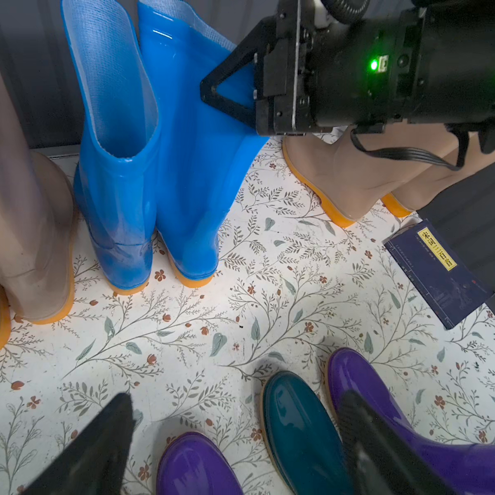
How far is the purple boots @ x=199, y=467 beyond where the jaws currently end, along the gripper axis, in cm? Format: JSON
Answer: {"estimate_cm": 9.6}
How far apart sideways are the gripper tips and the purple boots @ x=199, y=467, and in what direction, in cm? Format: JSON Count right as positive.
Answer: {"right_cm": -3.6}
